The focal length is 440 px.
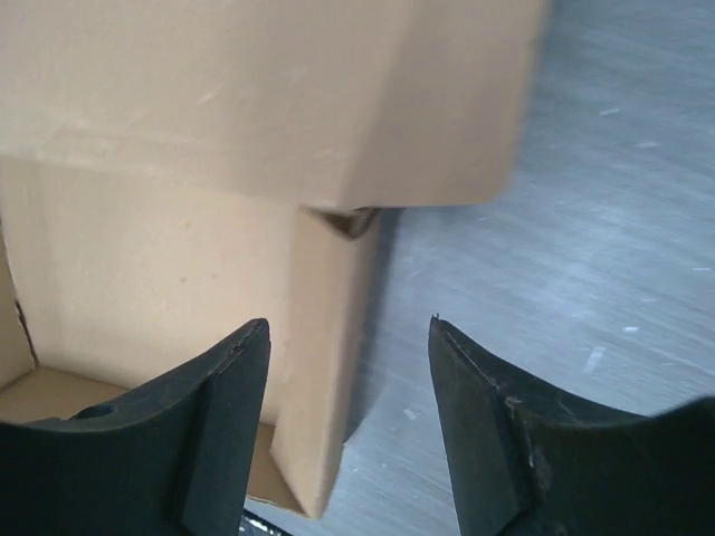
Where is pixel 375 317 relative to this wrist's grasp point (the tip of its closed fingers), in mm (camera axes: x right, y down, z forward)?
(17, 9, 116)

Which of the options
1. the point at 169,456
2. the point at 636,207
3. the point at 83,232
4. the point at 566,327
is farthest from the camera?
the point at 83,232

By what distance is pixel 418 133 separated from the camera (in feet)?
0.563

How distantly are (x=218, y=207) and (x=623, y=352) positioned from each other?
24.2cm

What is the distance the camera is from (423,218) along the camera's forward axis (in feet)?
0.767

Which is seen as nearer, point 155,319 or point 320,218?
point 320,218

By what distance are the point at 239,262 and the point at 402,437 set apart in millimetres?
158

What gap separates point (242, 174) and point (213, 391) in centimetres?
12.1

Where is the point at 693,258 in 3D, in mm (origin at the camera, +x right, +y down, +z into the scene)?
(158, -7, 201)

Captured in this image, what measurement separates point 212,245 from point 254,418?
0.583 feet

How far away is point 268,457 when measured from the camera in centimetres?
30.1

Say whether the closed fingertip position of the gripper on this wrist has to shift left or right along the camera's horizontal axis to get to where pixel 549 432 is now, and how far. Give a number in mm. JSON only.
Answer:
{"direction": "right", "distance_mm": 28}

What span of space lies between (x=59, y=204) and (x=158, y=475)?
1.031ft

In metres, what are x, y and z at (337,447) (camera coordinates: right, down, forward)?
(-0.008, 0.102, 0.257)

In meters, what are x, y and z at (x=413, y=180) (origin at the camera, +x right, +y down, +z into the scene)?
(0.025, -0.037, 0.176)

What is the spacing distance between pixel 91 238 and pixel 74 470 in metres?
0.309

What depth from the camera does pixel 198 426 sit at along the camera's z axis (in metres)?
0.082

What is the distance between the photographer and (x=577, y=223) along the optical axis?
0.211m

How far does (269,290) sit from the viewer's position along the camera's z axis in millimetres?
283

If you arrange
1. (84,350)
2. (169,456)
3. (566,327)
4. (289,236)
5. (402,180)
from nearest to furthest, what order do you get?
(169,456) → (402,180) → (566,327) → (289,236) → (84,350)

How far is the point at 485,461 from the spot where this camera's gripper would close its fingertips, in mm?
73

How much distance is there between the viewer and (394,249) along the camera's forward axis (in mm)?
245

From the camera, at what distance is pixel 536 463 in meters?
0.061

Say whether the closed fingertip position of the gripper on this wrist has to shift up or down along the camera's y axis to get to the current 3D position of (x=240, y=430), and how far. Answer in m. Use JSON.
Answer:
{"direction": "down", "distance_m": 0.022}

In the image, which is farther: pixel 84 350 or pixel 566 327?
pixel 84 350

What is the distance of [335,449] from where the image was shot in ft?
0.834

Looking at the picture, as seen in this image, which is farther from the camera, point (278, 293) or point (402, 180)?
point (278, 293)
